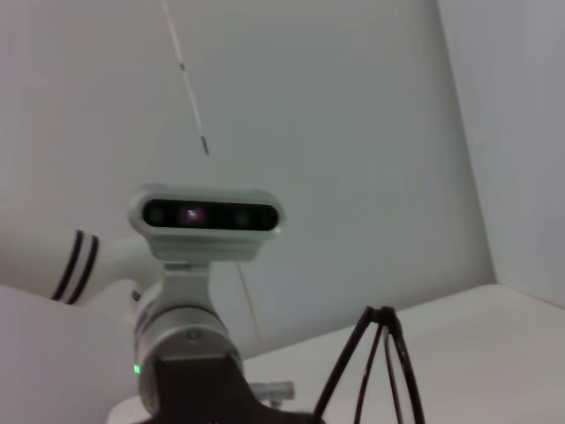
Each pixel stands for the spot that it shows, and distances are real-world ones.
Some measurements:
Input: What is the distance between the point at [300, 277] and the point at [253, 158], measured point to point?
Output: 19.0 cm.
Input: How far from the camera would you say the point at [300, 277] is?
Output: 78.8 cm.
Input: Is the point at [253, 158] nearer to the point the photo was taken from than the point at [540, 94]?
Output: No.
Input: Depth to the point at [161, 70], please.
Output: 69.0 cm.
Input: So how far away from us is the point at [69, 206] in this picture?
Output: 69.2 cm.
Input: is the point at [250, 38] closer than 150 cm to the camera
Output: Yes.
Input: How much distance lies between the point at [161, 70] and the point at [250, 38], point to point?
Output: 12.3 cm.
Input: Is the point at [313, 69] more distant from the camera than 31 cm?
Output: Yes.
